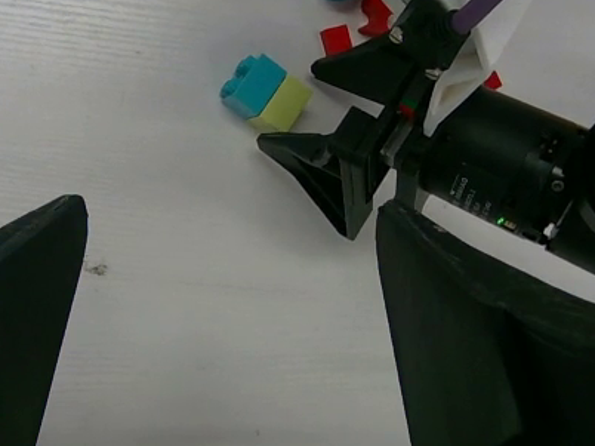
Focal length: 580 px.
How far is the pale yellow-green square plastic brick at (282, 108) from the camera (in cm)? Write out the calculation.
Actual span ≈ 3.7 cm
Edges: (263, 131), (304, 84)
Apparent span = sqrt((304 - 263)^2 + (131 - 84)^2) = 62 px
Depth = focal length * actual span / apparent span = 580 * 3.7 / 62 = 34.6 cm
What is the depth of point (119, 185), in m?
0.342
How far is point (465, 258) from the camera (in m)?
0.101
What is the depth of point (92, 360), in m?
0.334
